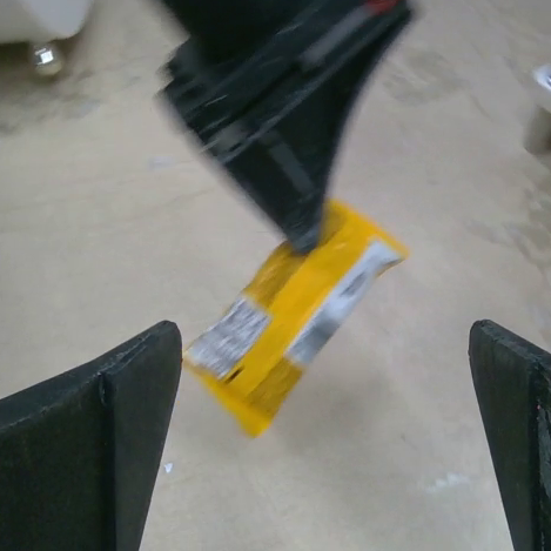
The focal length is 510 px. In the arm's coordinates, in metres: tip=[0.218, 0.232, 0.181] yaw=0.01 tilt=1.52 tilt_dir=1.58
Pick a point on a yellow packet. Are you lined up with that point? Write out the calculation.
Yellow packet: at (249, 356)
Where the gripper would land if it went straight down: (326, 482)
Offset right in the image ~ -0.039 m
Offset up in the image ~ 0.043 m
Image right, in the arm's axes = (cos(yaw), sin(yaw)) = (cos(0.01), sin(0.01)) = (1.000, 0.010)
Image up, in the arm's axes = (-sin(yaw), cos(yaw)) = (-0.010, 1.000)
Move = offset right * image right + offset up * image up = -0.039 * (1.000, 0.010) + 0.043 * (-0.010, 1.000) = (-0.039, 0.043) m
Goal = tip + move = (0.218, 0.232) + (-0.039, 0.043) = (0.179, 0.275) m
Distance to move = sqrt((-0.039)**2 + 0.043**2) = 0.058 m
Lined up (within 0.02 m)? 0.058 >= 0.02, so no
